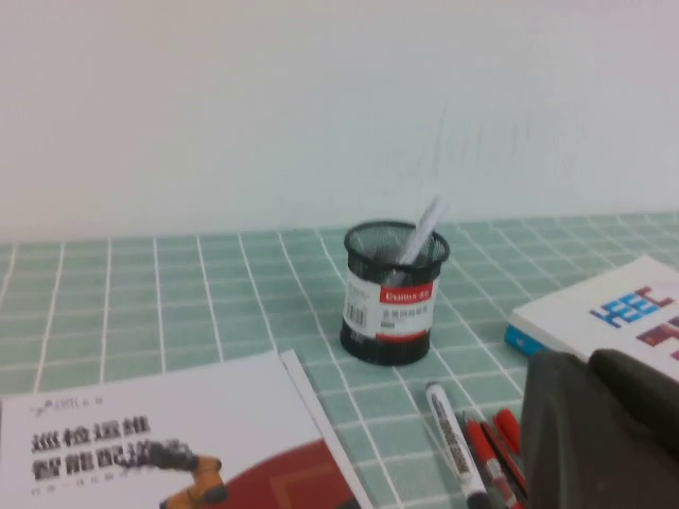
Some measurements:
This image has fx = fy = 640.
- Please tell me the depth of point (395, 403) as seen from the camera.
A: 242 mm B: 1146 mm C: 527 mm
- C
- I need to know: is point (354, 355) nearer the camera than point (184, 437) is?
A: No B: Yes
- A
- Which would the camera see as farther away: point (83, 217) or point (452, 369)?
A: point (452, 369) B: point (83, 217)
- B
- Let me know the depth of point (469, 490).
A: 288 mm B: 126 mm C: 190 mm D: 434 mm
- D
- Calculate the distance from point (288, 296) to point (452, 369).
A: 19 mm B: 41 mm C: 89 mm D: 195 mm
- D
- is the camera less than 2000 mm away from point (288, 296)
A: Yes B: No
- A
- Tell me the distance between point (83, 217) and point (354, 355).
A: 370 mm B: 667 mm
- A
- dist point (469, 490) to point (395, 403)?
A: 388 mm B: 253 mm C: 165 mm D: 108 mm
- D
